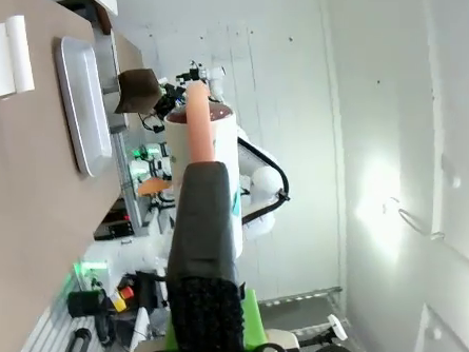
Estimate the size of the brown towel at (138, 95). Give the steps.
True size ≈ 14.4 cm
Edge pixels: (138, 112), (140, 68)
Size in the image = √((140 − 138)² + (112 − 68)²) = 44 px
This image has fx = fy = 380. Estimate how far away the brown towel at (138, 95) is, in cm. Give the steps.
Depth = focal length × true size ÷ size in the image = 380 × 14.4 ÷ 44 = 124.4 cm
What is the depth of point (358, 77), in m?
3.114
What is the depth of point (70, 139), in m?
0.860
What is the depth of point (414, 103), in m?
2.350
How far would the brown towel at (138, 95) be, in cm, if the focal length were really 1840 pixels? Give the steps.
Depth = focal length × true size ÷ size in the image = 1840 × 14.4 ÷ 44 = 602.2 cm
